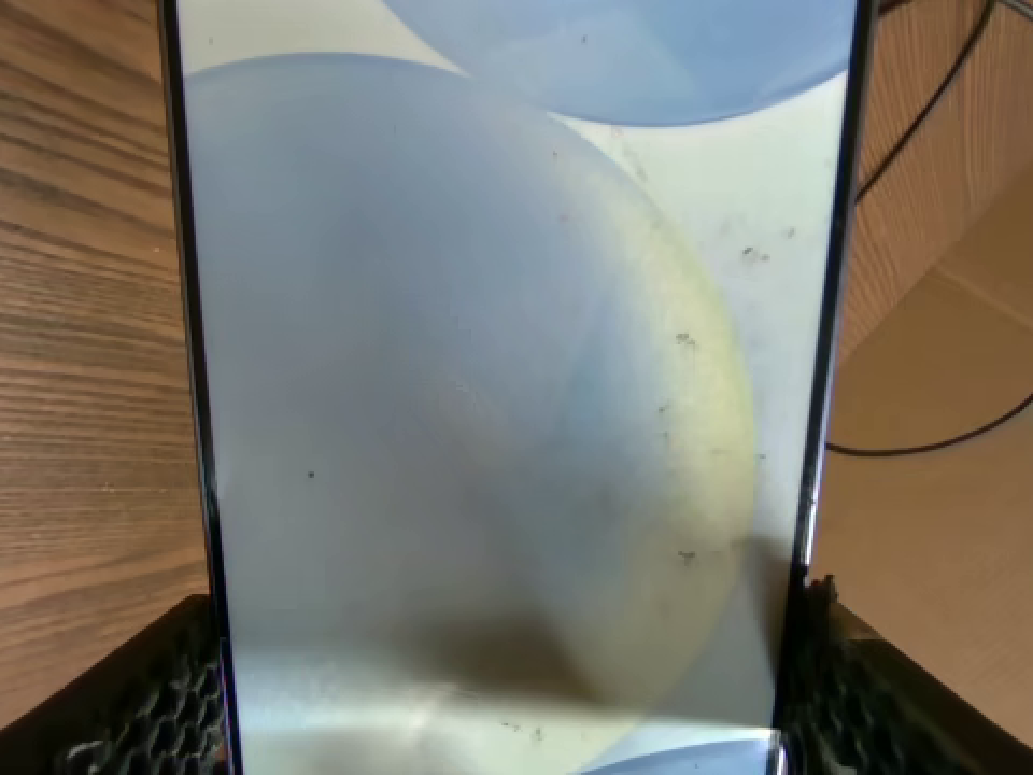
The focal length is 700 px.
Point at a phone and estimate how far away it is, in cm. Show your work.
Location: (513, 190)
Opposite edges: (194, 387), (829, 387)
Size in the image = 829 − 194 = 635 px
Real size ≈ 7.4 cm
Distance from the camera = focal length × real size / size in the image = 700 × 7.4 / 635 = 8.2 cm
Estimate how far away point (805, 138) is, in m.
0.075
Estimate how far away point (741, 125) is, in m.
0.074
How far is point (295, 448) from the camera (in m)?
0.082
